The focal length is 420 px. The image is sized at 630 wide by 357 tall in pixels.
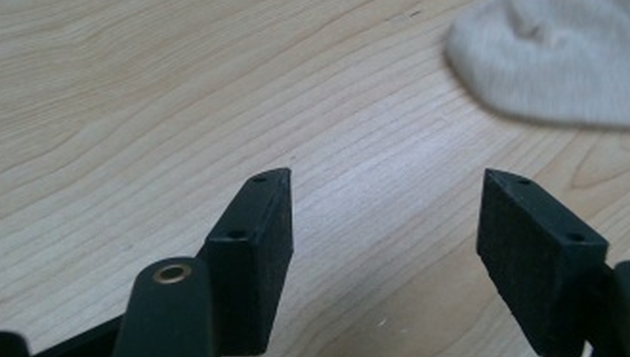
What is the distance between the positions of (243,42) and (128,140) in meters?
0.066

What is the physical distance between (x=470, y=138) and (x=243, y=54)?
4.11 inches

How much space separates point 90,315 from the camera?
132mm

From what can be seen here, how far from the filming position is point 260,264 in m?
0.075

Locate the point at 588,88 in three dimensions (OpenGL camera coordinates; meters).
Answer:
(0.119, 0.039, -0.171)

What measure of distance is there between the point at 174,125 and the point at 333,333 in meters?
0.100

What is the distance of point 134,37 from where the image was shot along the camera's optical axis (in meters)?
0.193

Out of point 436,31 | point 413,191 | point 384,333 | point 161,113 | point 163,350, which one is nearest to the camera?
point 163,350

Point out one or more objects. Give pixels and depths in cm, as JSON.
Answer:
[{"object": "flat sock", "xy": [592, 63], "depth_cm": 17.8}]

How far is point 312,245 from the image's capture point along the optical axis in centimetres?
14.0

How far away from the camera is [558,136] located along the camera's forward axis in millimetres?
159

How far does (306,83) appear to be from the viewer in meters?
0.177

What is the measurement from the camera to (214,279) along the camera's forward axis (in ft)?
0.244

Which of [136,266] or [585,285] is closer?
[585,285]

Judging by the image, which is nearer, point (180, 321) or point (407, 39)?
point (180, 321)

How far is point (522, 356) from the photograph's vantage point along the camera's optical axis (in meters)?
0.120

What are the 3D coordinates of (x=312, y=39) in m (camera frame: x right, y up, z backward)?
(-0.001, 0.064, -0.190)
